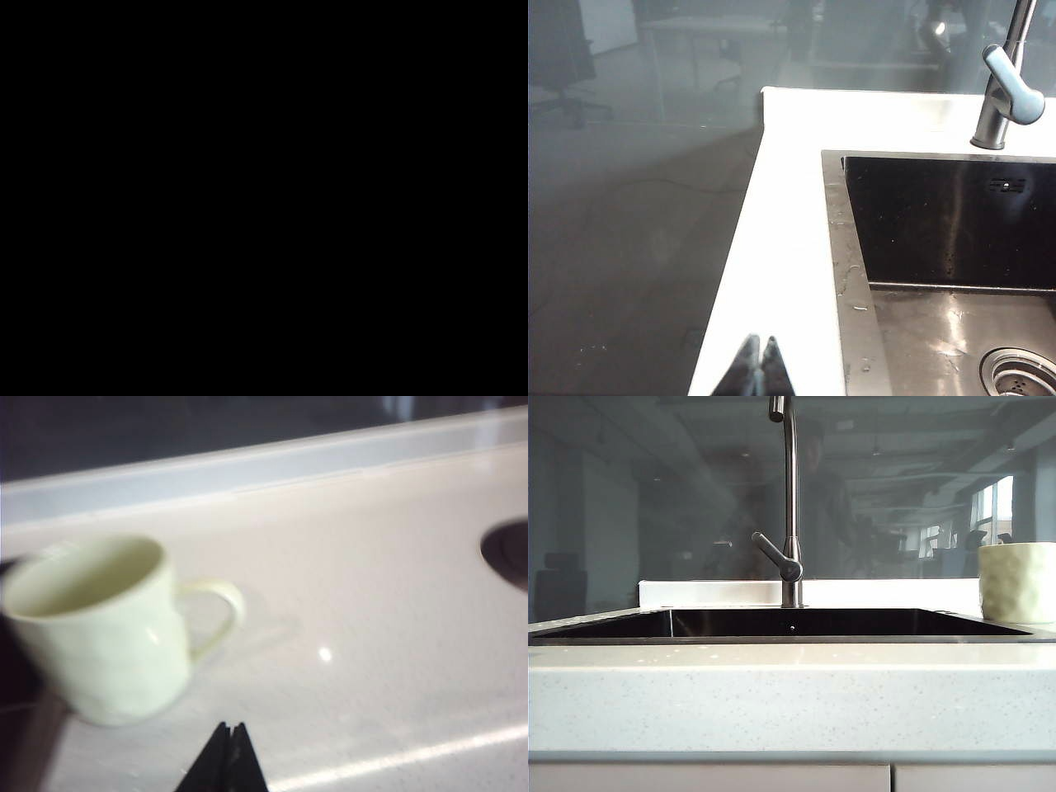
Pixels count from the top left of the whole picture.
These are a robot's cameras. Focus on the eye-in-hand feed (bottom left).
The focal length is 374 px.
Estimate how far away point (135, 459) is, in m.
0.51
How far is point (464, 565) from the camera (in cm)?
33.4
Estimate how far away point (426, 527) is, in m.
0.40
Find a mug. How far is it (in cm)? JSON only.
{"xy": [94, 627], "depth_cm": 18.7}
